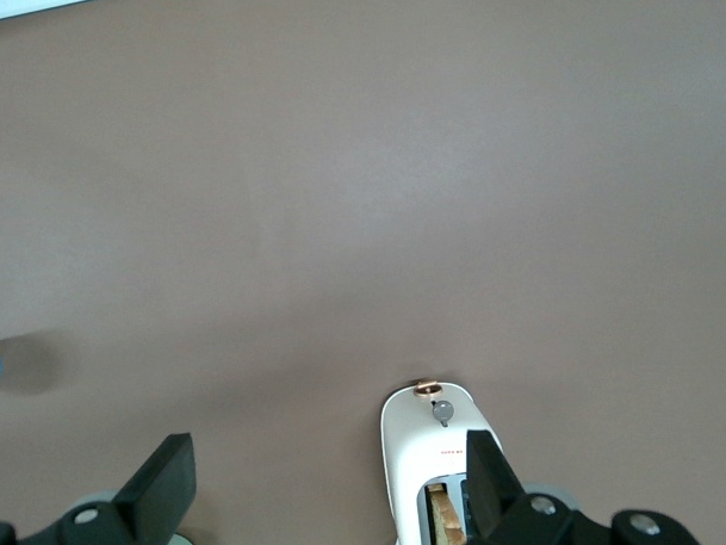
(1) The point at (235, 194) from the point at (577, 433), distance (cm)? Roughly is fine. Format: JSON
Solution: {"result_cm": 60}
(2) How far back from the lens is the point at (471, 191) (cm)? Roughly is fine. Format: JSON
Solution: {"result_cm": 64}
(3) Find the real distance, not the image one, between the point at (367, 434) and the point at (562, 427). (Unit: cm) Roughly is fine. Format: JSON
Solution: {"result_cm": 29}
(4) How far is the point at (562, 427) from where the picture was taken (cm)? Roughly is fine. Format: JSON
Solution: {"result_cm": 68}
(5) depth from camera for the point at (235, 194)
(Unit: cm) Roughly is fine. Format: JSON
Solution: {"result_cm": 63}
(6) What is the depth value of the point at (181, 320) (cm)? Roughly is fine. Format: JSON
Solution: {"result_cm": 65}
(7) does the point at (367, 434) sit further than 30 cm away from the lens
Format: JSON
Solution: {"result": true}
